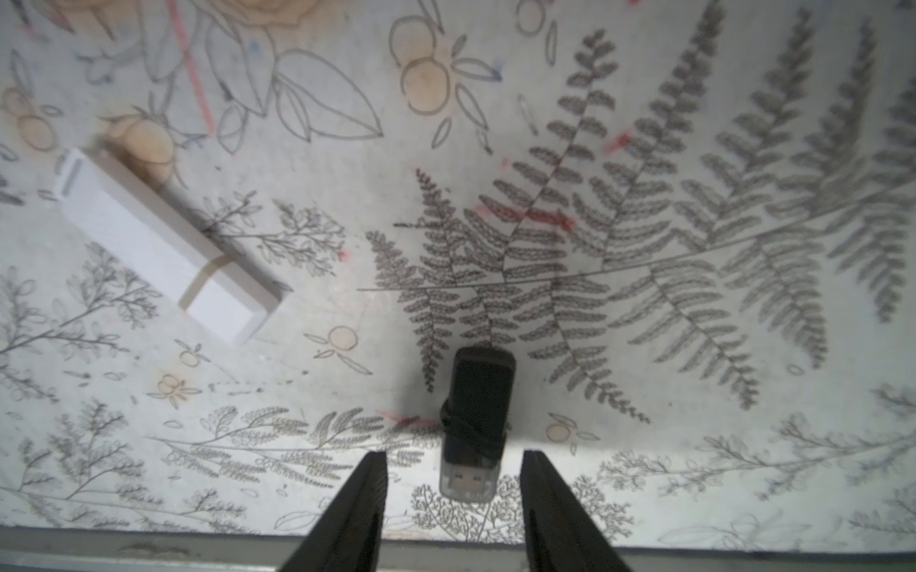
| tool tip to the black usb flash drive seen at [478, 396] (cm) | 2.2 |
